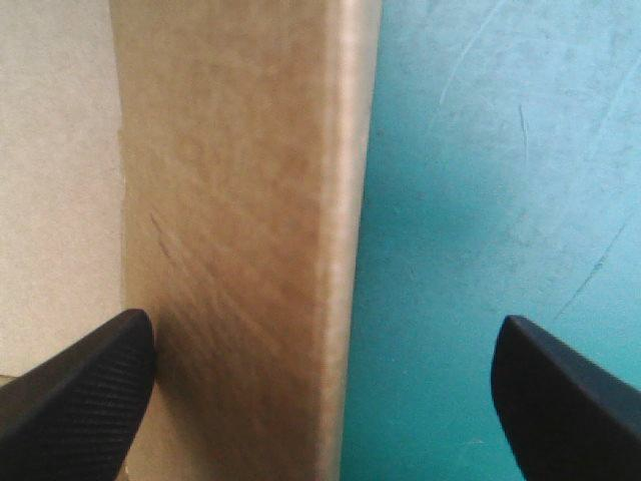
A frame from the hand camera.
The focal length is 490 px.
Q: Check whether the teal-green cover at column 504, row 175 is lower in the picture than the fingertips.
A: No.
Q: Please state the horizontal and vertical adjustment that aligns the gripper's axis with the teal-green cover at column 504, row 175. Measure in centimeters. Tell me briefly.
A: Move 5.8 cm to the right and 2.9 cm up.
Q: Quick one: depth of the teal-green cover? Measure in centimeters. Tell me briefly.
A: The teal-green cover is at a depth of 16.0 cm.
